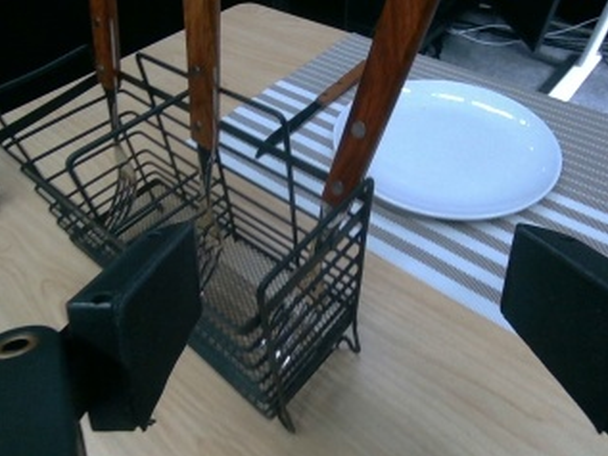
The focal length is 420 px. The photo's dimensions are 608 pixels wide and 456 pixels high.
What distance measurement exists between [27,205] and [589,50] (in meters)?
1.865

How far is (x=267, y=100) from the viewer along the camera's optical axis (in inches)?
18.30

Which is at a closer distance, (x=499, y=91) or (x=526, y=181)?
(x=526, y=181)

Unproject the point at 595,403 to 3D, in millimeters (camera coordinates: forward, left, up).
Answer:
(70, -50, -30)

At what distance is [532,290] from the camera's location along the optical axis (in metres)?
0.087

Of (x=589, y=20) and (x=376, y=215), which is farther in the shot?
(x=589, y=20)

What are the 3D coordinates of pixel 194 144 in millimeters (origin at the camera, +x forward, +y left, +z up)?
(413, 108, 82)

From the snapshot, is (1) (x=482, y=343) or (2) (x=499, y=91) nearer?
(1) (x=482, y=343)

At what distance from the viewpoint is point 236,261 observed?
0.320 m

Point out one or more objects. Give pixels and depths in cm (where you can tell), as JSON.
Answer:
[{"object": "white plate", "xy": [455, 144], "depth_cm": 39.4}, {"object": "black wire cutlery caddy", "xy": [227, 236]}, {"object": "fork", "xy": [121, 181]}]

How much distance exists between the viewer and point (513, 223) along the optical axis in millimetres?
333

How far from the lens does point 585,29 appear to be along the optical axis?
1.796m

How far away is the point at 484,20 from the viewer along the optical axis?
1.918 metres

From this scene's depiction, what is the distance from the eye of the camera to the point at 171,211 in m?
0.354

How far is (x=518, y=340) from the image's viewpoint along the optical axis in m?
0.269

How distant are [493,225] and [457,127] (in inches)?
4.91

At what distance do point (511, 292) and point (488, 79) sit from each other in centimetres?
46.0

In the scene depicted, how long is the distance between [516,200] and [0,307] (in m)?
0.401
